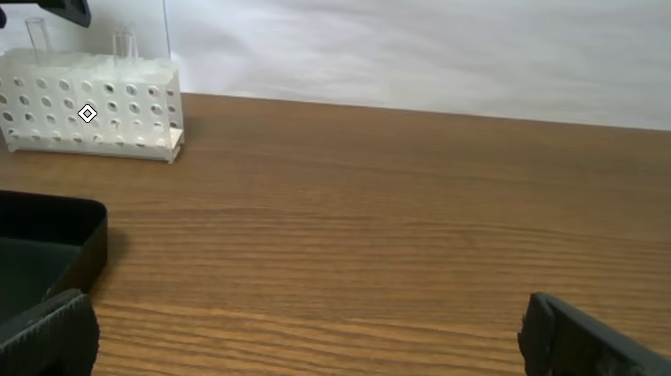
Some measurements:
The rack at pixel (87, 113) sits 447mm from the camera.
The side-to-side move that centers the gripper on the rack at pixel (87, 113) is 230mm to the left.
